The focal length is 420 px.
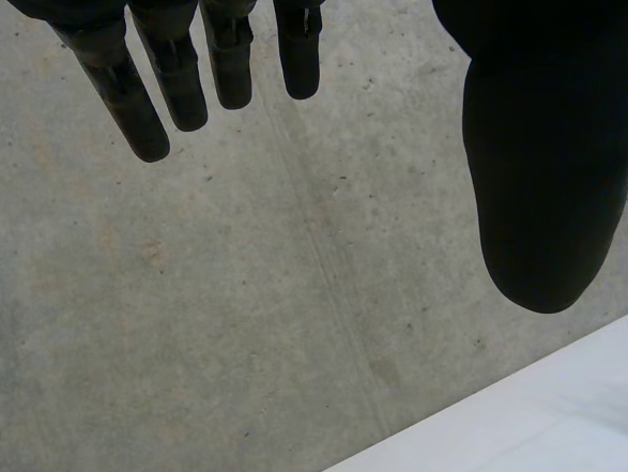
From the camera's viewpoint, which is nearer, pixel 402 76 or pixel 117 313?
pixel 117 313

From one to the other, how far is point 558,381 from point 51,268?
0.78 meters

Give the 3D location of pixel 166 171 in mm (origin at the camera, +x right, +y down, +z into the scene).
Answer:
(-226, -98, 639)

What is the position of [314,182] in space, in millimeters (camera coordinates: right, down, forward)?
(0, -88, 695)

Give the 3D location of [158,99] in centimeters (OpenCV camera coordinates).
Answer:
(-23.9, -21.1, 64.3)

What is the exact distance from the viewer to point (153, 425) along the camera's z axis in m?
0.60

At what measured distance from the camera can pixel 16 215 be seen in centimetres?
58.3

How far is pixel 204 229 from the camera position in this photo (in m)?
0.65

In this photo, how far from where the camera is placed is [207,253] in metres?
0.64

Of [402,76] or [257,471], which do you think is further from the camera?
[402,76]

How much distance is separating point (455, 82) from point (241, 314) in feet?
1.87

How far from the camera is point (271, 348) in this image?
65.1 centimetres

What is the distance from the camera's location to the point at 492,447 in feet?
1.81

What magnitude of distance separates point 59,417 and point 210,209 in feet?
1.18

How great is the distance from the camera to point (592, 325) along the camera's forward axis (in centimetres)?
80.1

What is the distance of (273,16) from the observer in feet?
2.32

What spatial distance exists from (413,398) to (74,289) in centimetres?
55.5

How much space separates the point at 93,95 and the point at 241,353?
448mm

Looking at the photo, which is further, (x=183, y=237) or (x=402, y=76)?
(x=402, y=76)

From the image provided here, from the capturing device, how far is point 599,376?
62.9cm

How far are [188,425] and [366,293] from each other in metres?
0.34
